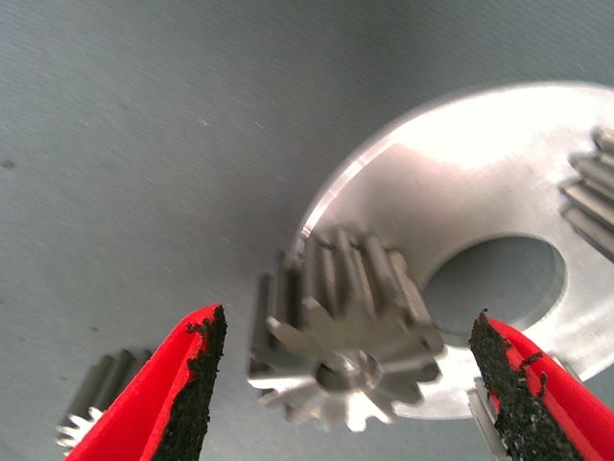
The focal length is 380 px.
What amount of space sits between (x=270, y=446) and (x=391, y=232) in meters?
0.138

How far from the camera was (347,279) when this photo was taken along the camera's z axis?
0.092 m

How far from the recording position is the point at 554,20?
95mm

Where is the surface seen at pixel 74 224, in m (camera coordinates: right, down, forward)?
(-0.074, -0.003, 0.115)

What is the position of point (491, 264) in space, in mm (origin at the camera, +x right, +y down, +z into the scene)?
(63, 10, 131)

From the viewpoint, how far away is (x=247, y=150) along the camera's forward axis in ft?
0.349

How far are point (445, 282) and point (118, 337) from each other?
12.4 cm

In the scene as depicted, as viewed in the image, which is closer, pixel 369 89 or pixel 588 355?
pixel 369 89

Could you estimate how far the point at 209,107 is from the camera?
0.100m

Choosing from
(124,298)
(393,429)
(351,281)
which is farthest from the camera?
(393,429)

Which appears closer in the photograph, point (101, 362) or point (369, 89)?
point (369, 89)

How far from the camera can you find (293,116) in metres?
0.102

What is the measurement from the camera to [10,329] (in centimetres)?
13.7

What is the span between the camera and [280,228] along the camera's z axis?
12.0 centimetres

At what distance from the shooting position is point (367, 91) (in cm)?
10.0

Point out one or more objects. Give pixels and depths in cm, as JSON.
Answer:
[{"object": "larger gear", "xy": [345, 337], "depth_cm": 8.5}, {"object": "plate", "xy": [460, 183], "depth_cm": 10.7}]

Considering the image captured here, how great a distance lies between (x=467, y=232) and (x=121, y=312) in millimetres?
123

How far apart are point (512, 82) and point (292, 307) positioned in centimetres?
8.5
